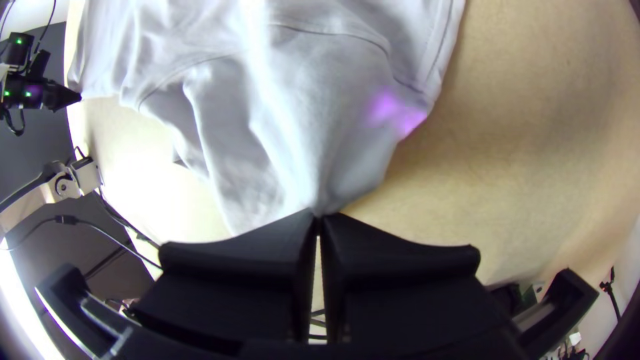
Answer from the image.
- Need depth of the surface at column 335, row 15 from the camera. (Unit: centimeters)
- 9.5 cm.
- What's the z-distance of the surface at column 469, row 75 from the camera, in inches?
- 3.7 in.
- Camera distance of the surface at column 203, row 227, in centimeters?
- 20.5 cm.
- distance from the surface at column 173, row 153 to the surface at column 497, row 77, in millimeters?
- 248 mm.
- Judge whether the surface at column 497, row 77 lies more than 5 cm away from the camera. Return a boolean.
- True
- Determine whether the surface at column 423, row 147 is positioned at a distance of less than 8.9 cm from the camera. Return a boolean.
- False
